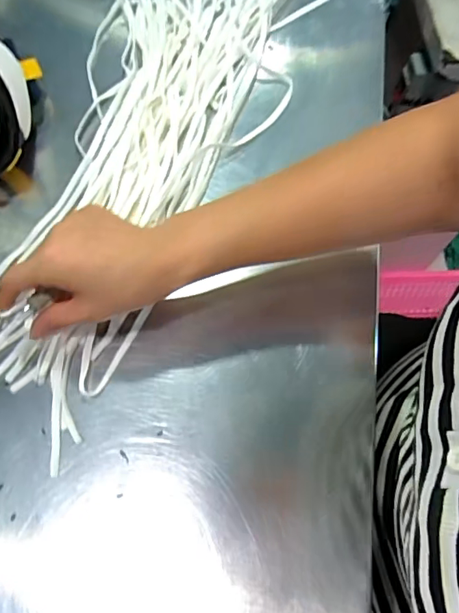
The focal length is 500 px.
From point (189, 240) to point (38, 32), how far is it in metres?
0.495

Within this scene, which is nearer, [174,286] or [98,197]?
[174,286]

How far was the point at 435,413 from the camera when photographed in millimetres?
248

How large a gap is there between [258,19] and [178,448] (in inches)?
17.62

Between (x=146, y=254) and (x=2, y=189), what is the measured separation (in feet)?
0.697

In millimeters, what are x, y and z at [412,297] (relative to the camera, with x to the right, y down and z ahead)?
(429, -16, 1248)

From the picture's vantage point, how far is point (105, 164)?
18.01 inches

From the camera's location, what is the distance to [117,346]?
39.5 centimetres

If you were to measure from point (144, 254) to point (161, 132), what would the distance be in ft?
0.625

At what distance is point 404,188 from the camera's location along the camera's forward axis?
344 millimetres

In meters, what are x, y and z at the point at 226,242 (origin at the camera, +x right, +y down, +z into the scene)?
(-0.003, -0.042, 0.344)

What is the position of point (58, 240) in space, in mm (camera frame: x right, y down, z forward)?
(-117, -44, 334)

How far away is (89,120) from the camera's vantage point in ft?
1.618

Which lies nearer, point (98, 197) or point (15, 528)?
point (15, 528)

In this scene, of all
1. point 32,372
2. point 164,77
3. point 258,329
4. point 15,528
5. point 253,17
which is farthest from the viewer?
point 253,17

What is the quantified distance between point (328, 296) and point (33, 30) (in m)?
0.532

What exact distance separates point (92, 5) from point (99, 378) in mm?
506

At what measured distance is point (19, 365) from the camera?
38.1cm

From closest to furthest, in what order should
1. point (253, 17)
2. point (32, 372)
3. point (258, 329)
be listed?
point (32, 372), point (258, 329), point (253, 17)

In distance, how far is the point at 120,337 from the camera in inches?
15.71

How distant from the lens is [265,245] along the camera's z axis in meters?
0.352

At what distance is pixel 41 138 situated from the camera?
49.3 cm

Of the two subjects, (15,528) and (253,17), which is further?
(253,17)
